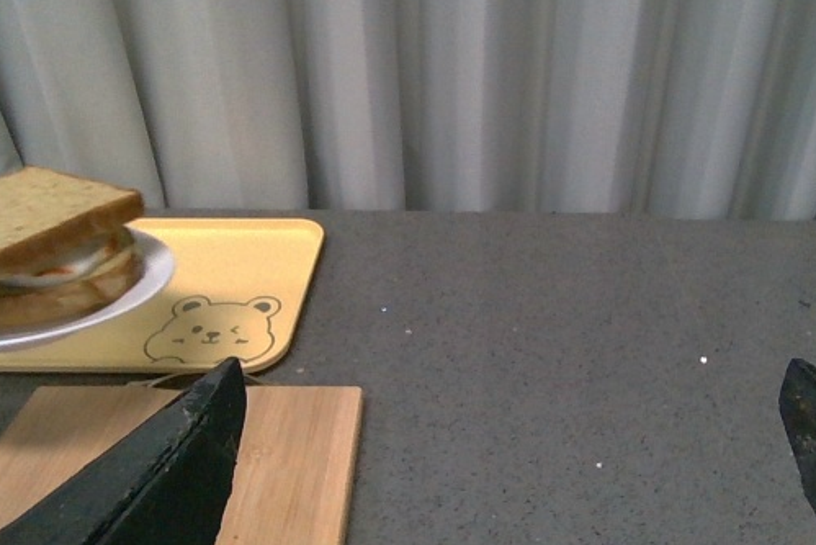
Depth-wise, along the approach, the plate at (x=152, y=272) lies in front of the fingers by 284 millimeters.
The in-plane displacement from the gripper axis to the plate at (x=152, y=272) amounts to 204 millimeters to the left and 172 millimeters down.
